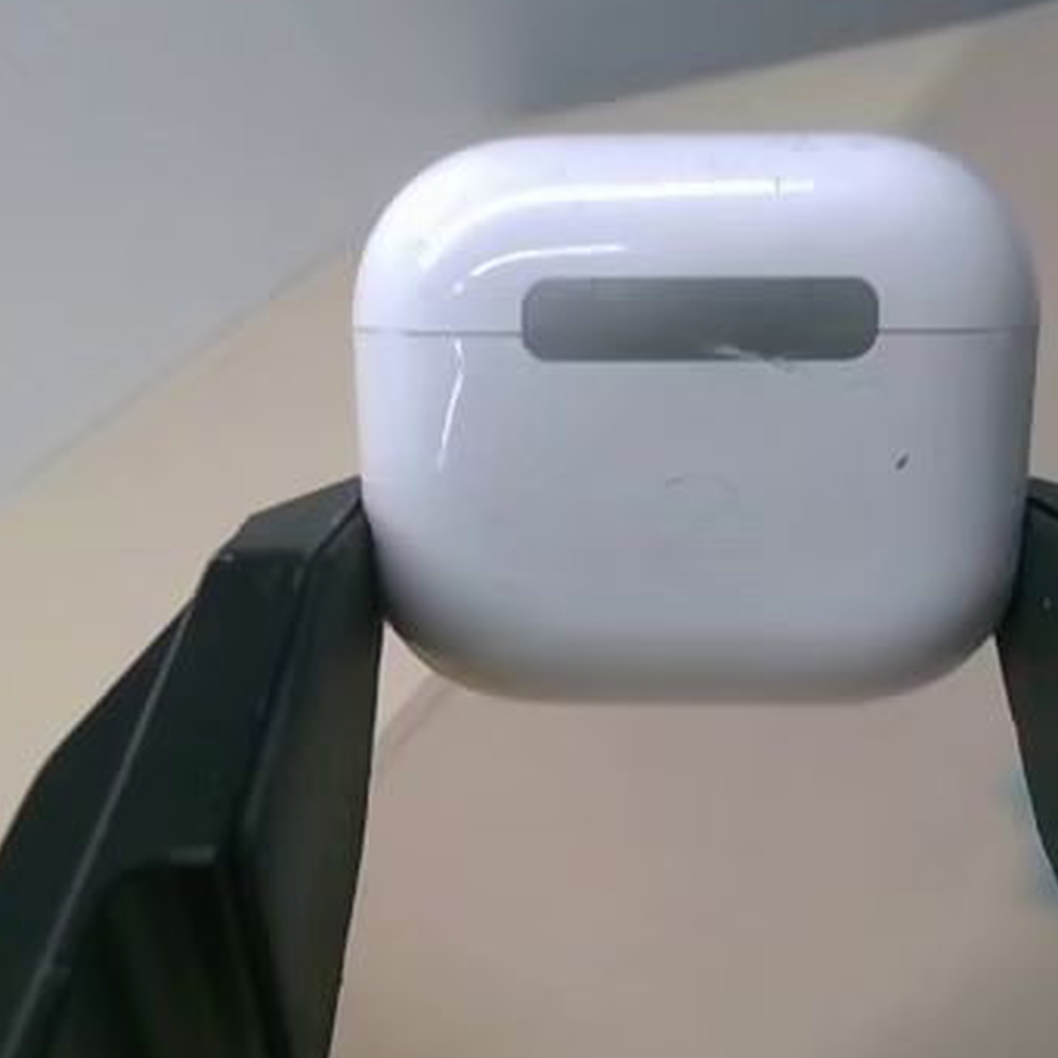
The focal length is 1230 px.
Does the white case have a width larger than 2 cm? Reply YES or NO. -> YES
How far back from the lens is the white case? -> 8.3 cm
